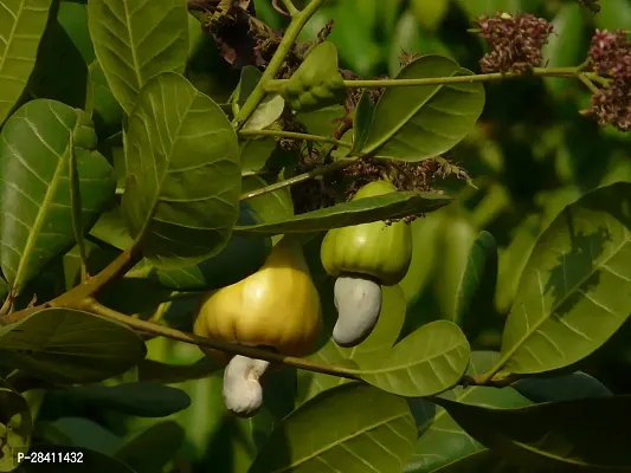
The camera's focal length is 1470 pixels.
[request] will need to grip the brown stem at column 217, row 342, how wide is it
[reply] 4 mm
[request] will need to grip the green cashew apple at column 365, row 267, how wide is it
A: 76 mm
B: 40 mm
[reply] B
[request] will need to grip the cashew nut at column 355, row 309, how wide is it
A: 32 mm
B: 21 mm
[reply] B
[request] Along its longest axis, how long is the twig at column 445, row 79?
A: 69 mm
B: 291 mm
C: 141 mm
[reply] C
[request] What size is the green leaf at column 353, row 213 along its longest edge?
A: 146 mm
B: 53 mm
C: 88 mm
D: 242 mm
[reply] C
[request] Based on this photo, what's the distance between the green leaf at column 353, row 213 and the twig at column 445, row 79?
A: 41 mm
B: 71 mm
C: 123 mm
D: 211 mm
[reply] B
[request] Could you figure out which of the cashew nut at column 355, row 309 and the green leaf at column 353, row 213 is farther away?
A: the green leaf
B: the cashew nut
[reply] B
